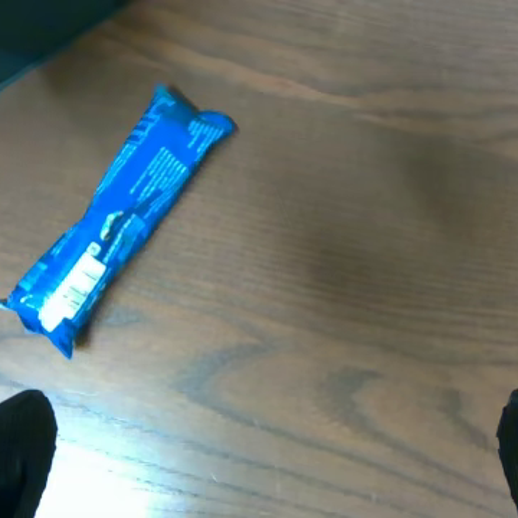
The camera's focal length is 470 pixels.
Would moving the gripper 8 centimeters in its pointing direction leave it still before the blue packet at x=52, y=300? yes
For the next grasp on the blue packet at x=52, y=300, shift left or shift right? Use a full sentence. The blue packet at x=52, y=300 is positioned to the gripper's left.
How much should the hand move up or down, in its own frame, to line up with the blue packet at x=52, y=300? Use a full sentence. The TCP, moving up or down in the gripper's own frame to center on the blue packet at x=52, y=300, needs to go 6.2 centimeters down.
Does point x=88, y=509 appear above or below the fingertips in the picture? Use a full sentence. In the picture, point x=88, y=509 is below the fingertips.
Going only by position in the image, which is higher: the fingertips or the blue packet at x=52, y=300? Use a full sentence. The blue packet at x=52, y=300 is higher in the image.
